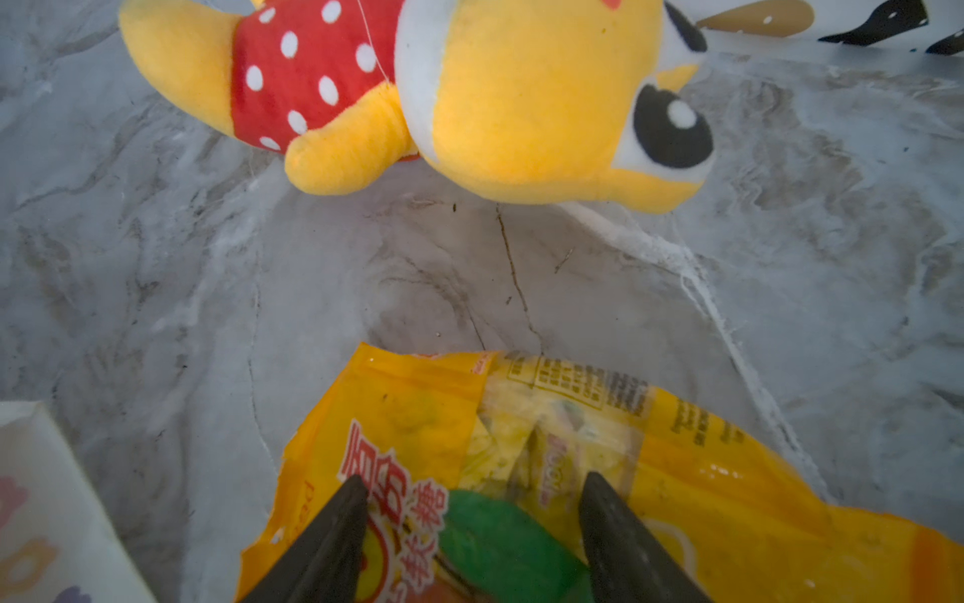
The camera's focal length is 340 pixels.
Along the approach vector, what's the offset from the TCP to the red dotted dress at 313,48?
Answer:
8.9 cm
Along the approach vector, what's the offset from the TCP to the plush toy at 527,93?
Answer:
4.8 cm
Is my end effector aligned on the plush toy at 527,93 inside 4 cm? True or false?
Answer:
False
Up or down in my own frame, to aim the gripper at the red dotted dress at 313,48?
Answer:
Up
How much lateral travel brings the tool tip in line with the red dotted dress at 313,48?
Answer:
Left by 5.8 cm
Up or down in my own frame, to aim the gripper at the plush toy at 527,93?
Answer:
Up
